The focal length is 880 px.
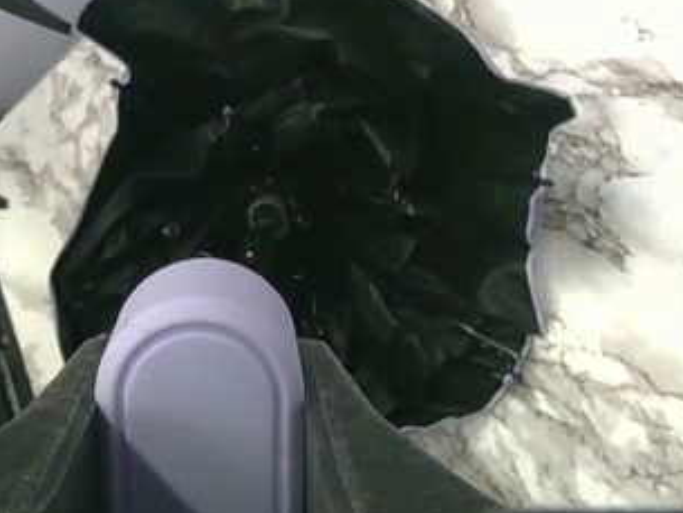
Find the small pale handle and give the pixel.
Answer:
(200, 431)

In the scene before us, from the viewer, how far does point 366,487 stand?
0.085 meters

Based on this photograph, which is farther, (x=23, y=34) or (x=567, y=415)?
(x=23, y=34)

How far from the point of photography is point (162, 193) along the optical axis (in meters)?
0.465

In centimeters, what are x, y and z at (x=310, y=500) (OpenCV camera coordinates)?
(-0.4, 3.1, 11.2)

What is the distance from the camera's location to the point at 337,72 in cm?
45.2

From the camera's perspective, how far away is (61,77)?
0.836m

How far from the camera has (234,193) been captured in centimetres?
47.2

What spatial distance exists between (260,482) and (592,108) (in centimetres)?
46.2

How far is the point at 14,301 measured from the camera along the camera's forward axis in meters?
0.727

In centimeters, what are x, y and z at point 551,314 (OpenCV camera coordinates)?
(11.3, 3.1, 49.2)

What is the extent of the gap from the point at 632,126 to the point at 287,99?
202mm

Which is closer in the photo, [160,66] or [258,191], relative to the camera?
[160,66]

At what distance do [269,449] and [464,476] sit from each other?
365mm

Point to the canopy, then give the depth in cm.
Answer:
(310,173), 47.1 cm

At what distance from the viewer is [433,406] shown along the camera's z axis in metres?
0.485

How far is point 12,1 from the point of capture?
0.398m

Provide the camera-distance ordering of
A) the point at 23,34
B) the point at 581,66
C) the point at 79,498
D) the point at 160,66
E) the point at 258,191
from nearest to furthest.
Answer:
1. the point at 79,498
2. the point at 160,66
3. the point at 258,191
4. the point at 581,66
5. the point at 23,34

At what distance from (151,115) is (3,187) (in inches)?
16.48
